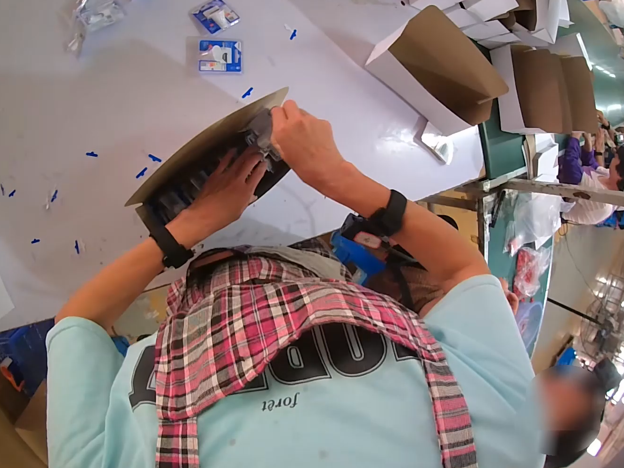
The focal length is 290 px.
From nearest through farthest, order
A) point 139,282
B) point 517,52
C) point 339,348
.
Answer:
point 339,348, point 139,282, point 517,52

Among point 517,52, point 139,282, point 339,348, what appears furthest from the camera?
point 517,52

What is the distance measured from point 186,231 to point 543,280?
5.069 ft

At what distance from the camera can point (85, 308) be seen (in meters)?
0.27

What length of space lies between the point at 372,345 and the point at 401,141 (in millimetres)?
589

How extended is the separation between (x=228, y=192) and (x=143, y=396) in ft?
0.99

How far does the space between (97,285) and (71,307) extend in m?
0.05

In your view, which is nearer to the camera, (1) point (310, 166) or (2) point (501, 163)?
(1) point (310, 166)

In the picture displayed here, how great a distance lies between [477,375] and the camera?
0.18 metres

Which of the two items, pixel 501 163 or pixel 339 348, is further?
pixel 501 163

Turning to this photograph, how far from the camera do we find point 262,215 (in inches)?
23.77

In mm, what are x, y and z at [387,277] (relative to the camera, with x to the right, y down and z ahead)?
(217, 125, 814)

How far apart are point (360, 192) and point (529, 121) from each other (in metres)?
0.80

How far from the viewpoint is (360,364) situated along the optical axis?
7.69 inches

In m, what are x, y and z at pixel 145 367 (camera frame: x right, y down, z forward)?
(-0.132, 0.111, 0.189)

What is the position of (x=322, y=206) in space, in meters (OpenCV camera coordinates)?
(0.024, -0.060, 0.627)

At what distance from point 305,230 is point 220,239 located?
18.4 cm

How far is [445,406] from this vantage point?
15.9 centimetres

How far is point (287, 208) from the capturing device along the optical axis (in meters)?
0.62

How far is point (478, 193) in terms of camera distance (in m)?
0.83

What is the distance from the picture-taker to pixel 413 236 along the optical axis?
0.34 meters

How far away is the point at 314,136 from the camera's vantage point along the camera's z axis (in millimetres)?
342
